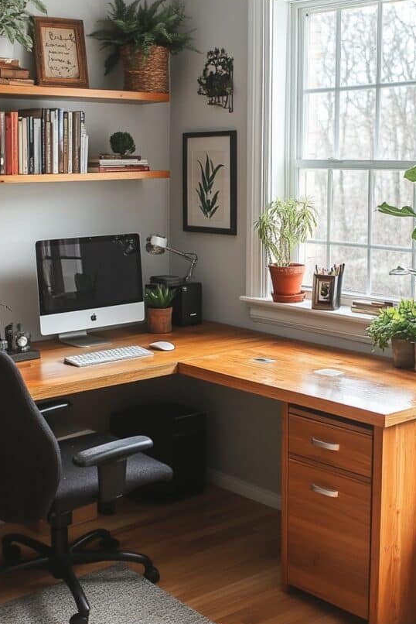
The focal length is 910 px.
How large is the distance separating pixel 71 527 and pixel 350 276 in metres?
1.57

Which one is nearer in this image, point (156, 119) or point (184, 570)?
point (184, 570)

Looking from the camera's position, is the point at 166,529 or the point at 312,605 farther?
the point at 166,529

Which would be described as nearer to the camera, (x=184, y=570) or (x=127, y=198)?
(x=184, y=570)

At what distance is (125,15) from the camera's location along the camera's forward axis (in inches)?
157

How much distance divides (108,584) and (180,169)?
1.98m

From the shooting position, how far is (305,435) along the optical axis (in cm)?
306

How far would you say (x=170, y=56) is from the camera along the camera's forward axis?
4.28 meters

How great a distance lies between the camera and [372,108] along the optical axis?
3633mm

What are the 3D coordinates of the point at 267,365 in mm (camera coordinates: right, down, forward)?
(219, 199, 3388)

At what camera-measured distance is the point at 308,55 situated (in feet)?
12.7

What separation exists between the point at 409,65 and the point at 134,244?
1.35 meters

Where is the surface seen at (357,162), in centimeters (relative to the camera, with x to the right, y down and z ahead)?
(61, -60, 370)

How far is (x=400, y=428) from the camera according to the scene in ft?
9.20

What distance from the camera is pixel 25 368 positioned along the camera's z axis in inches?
134

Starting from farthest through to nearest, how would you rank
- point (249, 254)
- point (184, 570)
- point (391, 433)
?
point (249, 254) > point (184, 570) > point (391, 433)

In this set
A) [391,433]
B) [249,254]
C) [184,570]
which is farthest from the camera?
[249,254]

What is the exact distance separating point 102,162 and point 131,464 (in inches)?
54.2

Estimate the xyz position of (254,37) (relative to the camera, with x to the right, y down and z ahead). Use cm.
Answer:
(19, -116, 386)

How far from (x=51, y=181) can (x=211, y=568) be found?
1659 mm

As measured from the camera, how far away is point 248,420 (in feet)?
13.7

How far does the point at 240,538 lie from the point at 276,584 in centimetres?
43

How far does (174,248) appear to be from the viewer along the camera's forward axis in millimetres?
4485
